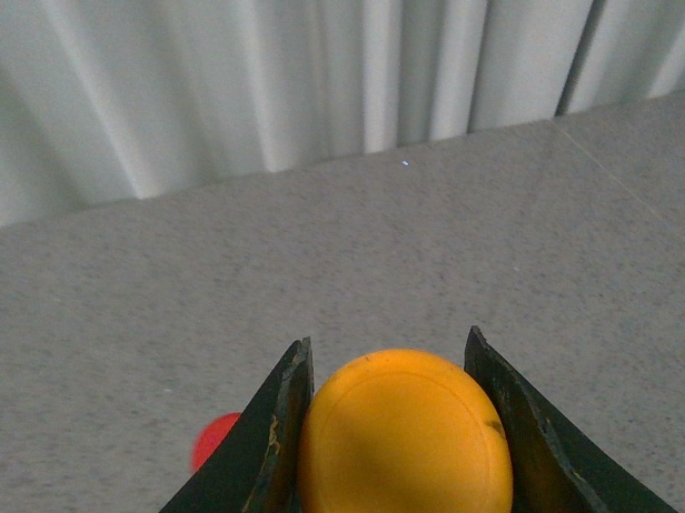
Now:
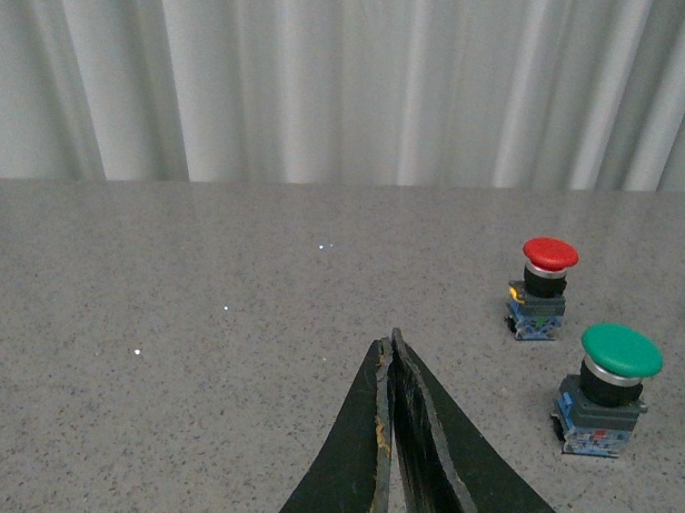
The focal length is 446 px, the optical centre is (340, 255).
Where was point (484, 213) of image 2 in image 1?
[245, 233]
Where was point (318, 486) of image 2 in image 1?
on the gripper
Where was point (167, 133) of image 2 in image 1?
out of view
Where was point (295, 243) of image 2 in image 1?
out of view
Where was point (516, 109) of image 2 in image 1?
[262, 72]
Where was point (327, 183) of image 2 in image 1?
[38, 212]
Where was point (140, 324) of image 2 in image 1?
out of view
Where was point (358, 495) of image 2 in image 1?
on the gripper
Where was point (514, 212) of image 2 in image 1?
[286, 221]
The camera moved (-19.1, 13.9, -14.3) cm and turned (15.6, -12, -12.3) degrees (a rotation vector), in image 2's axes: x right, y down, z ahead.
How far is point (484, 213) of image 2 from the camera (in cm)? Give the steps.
Match in image 1: (245, 233)
Lens distortion: small
Corrected for the turn = (245, 233) rotated by (-15.6, 12, 12.3) degrees = (332, 345)
Disparity in x = 332 - 484 = -152 px
Pixels from centre = 332 - 340 = -8 px
Depth = (focal length · move right - pixels from centre · move ahead) / disparity = (446 · (-19.1) - (-8) · (-14.3)) / (-152) = (-8518.6 - 114.4) / (-152) = -8633 / (-152) = 56.8 cm
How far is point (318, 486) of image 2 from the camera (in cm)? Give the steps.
Match in image 1: it moves with the camera, so can't triangulate
Depth ≈ 6.0 cm
